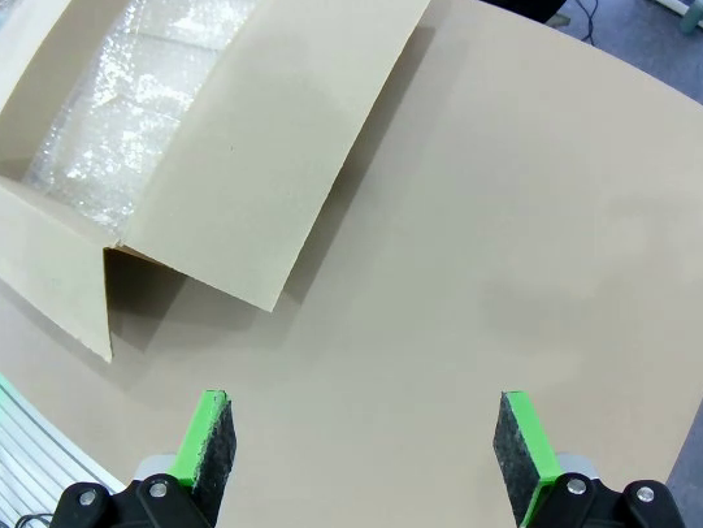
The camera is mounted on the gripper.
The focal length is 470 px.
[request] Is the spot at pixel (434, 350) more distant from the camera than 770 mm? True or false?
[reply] false
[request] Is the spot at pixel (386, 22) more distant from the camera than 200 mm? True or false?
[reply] true
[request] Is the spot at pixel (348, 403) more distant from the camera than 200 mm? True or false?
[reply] true
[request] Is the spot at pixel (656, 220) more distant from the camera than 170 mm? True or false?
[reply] true
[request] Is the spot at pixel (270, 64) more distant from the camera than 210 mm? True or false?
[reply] true
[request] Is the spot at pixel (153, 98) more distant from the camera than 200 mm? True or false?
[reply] true
